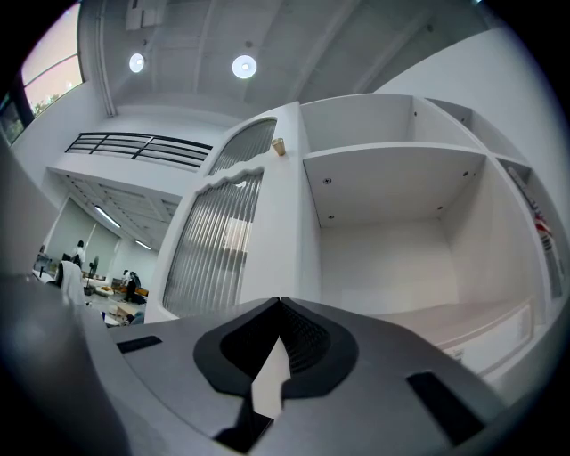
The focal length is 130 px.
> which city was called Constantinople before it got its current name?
Istanbul, in Turkey, was formerly called Constantinople.
> The point at (187, 174) — depth in centimetres? Roughly is fine. Tell me briefly.
Close to 163 centimetres.
> How far away does the point at (400, 225) sit from the point where this was shot in centimetres? Roughly is fine. Tell me briefly.
Close to 31 centimetres.
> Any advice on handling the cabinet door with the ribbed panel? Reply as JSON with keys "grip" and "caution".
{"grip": "hold it by the solid white frame and move it slowly", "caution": "don't press on the ribbed see-through panel, it may be glass"}
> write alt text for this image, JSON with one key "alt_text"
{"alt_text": "Fisheye view over a dark gripper facing a white cabinet with open shelves in a high-ceilinged room, with a work area in the background on the left."}
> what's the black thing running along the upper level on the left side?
It's a black metal railing with horizontal bars.
> Ranking the point near (278, 147) and the point at (335, 266) by distance from the camera, which comes out farther? Answer in a sentence.
The point at (335, 266) is the farther one.
